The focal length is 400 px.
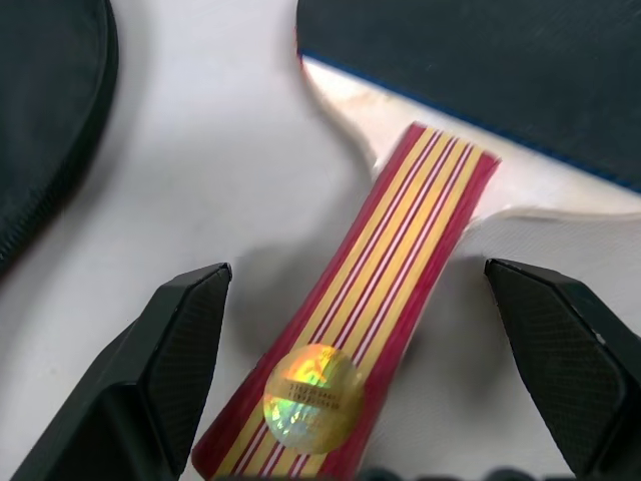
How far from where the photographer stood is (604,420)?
6.2 centimetres

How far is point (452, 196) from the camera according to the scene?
4.19 inches

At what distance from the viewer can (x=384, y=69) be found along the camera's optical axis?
131 millimetres

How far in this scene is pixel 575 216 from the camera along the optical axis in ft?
0.372

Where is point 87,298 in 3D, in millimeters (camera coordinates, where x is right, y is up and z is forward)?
(-69, -17, 118)

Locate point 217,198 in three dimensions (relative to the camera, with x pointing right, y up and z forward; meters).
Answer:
(-0.032, 0.014, 0.127)

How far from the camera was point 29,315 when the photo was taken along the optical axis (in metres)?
0.117

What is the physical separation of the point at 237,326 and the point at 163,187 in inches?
2.14

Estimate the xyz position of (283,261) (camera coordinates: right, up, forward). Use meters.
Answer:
(-0.009, -0.006, 0.117)

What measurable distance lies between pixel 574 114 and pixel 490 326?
73 mm

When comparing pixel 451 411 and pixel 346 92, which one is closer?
pixel 451 411

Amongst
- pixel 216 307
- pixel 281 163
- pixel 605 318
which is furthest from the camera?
pixel 281 163

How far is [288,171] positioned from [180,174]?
37 mm

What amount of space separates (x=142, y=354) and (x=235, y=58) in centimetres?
12.3

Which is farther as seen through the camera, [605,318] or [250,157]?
[250,157]

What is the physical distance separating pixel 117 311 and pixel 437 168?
0.101 meters

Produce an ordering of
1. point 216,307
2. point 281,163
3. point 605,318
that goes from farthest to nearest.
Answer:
point 281,163
point 216,307
point 605,318

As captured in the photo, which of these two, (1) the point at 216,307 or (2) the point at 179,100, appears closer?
(1) the point at 216,307

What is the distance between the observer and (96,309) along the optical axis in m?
0.116

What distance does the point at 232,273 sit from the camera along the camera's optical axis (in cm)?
11.7

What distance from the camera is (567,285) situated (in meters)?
0.076

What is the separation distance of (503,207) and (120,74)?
5.78 inches

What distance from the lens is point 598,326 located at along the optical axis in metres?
0.066
